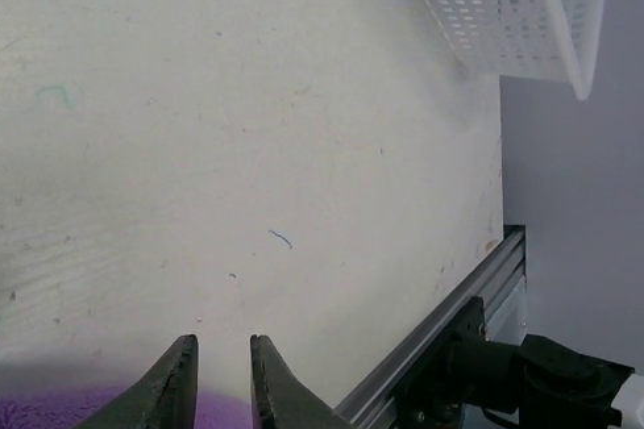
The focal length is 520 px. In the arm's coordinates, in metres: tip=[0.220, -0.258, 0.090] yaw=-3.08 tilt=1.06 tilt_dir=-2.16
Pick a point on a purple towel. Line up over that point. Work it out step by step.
Purple towel: pixel (21, 421)
Where the gripper would land: (76, 305)
Error right in the image ≈ -0.025 m
Error up in the image ≈ -0.040 m
Image right, in the arm's axes = (cos(yaw), sin(yaw)) = (cos(-3.08), sin(-3.08)) = (-0.998, -0.062)
Image up, in the arm's axes = (-sin(yaw), cos(yaw)) = (0.062, -0.998)
Move = error right × image right + error up × image up = -0.025 × (-0.998, -0.062) + (-0.040) × (0.062, -0.998) = (0.022, 0.041) m
Target = tip + move = (0.220, -0.258) + (0.022, 0.041) = (0.242, -0.217) m
Length of the move = √(0.022² + 0.041²) = 0.047 m
Lined up before moving (within 0.02 m)? 0.047 ≥ 0.02, so no
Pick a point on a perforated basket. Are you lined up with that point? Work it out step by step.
Perforated basket: pixel (515, 1)
Where the gripper would land: (76, 305)
Error right in the image ≈ 0.300 m
Error up in the image ≈ 0.190 m
Image right, in the arm's axes = (cos(yaw), sin(yaw)) = (cos(-3.08), sin(-3.08)) = (-0.998, -0.062)
Image up, in the arm's axes = (-sin(yaw), cos(yaw)) = (0.062, -0.998)
Move = error right × image right + error up × image up = 0.300 × (-0.998, -0.062) + 0.190 × (0.062, -0.998) = (-0.288, -0.208) m
Target = tip + move = (0.220, -0.258) + (-0.288, -0.208) = (-0.068, -0.466) m
Length of the move = √((-0.288)² + (-0.208)²) = 0.355 m
Lined up (within 0.02 m)? 0.355 ≥ 0.02, so no
